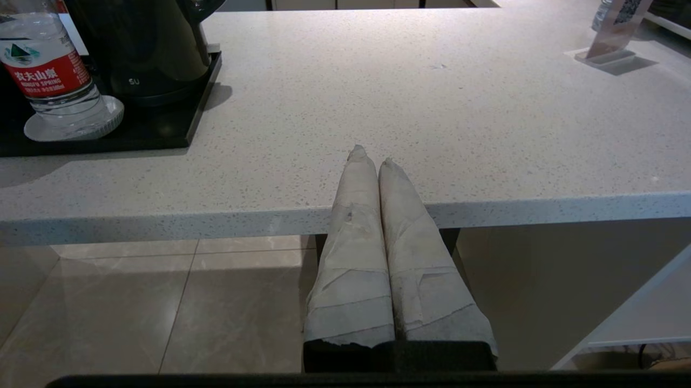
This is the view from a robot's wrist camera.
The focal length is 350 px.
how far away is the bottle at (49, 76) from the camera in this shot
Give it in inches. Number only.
13.3
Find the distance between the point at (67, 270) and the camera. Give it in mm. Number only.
1268
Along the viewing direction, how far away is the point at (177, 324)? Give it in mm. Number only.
1142
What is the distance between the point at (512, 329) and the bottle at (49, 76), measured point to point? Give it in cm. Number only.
100.1
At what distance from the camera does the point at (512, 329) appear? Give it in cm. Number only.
87.2
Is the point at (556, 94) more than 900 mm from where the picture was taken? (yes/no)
No
